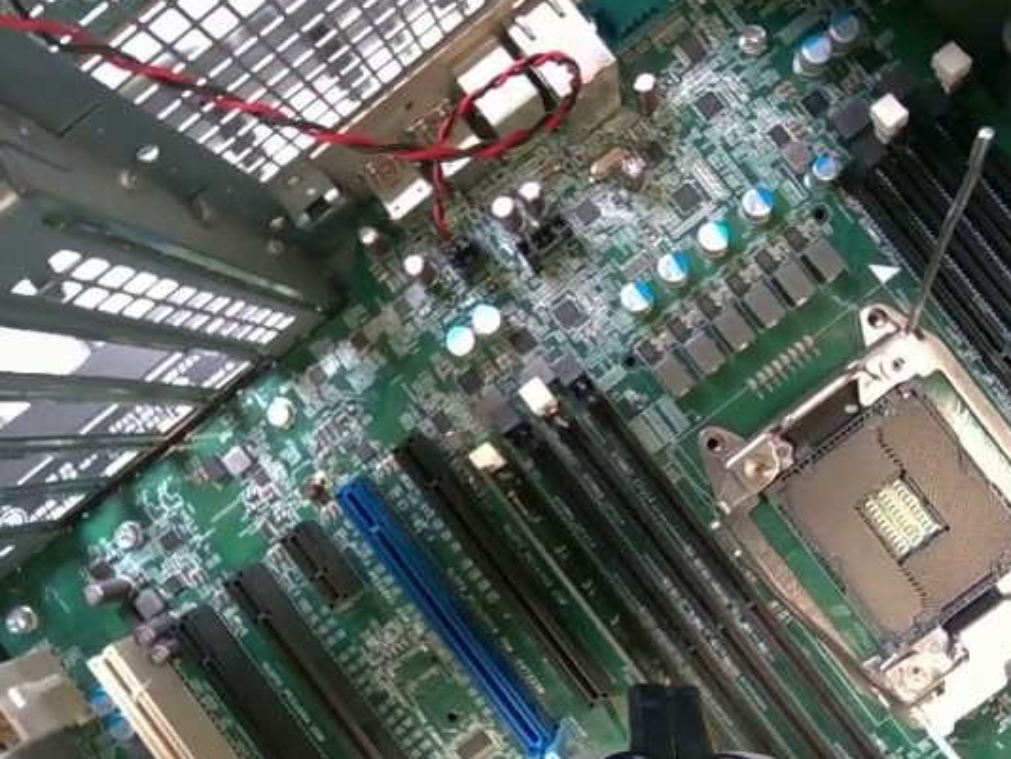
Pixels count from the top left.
1. For a 7 centimetres opening, is the square CPU socket narrow enough? Write 1 for yes and 0 for no.
1
2. What's the z-distance of the square CPU socket from the camera?
About 20.7 centimetres.
3. How distant is the motherboard @ (x=608, y=440) from the square CPU socket @ (x=894, y=506)?
roughly 8.2 centimetres
